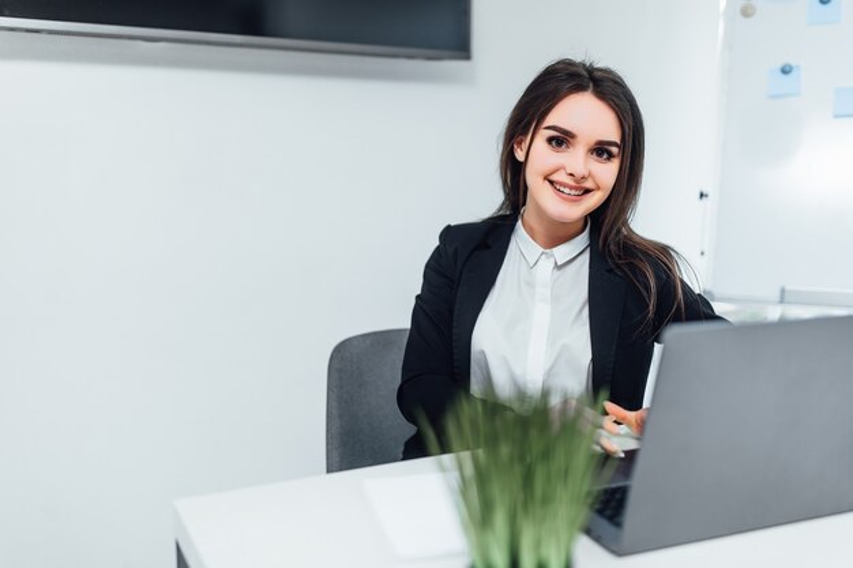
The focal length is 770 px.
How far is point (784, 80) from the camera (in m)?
2.432
